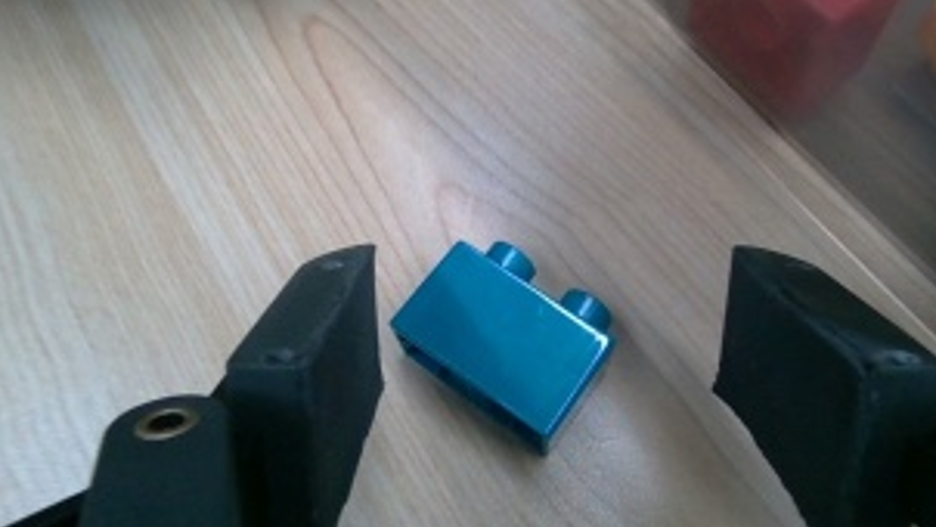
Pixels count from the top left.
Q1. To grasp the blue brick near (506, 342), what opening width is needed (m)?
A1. 0.020

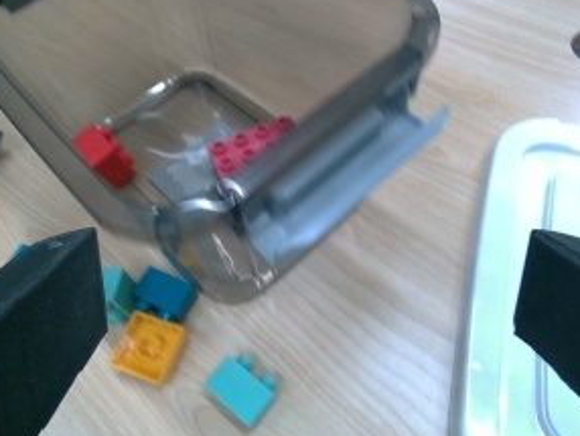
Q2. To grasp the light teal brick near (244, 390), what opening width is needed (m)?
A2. 0.023

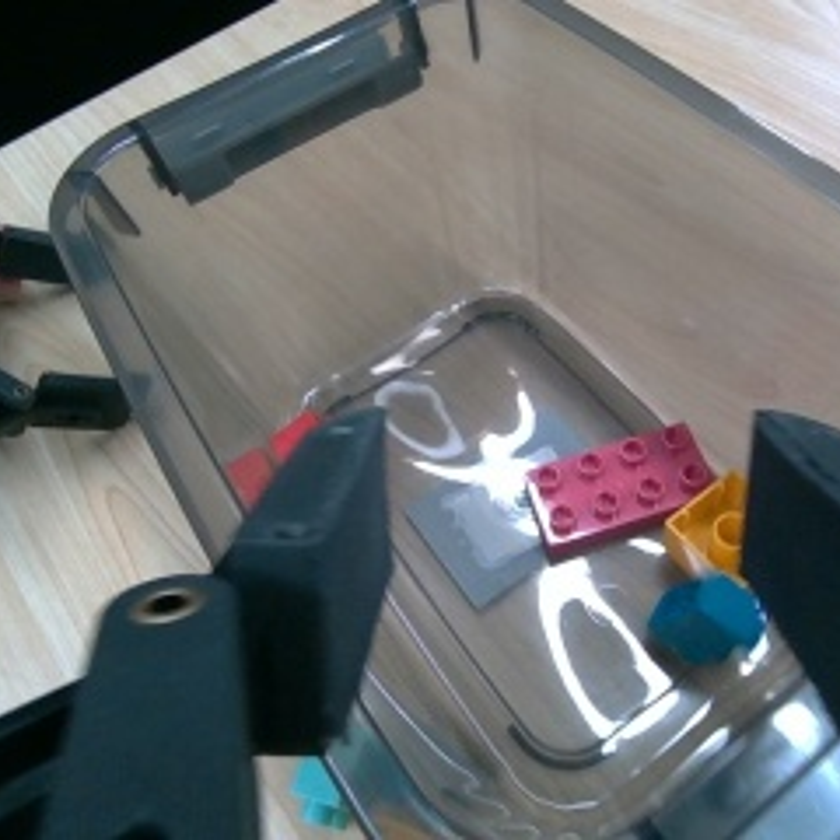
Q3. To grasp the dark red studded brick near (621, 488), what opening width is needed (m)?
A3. 0.032

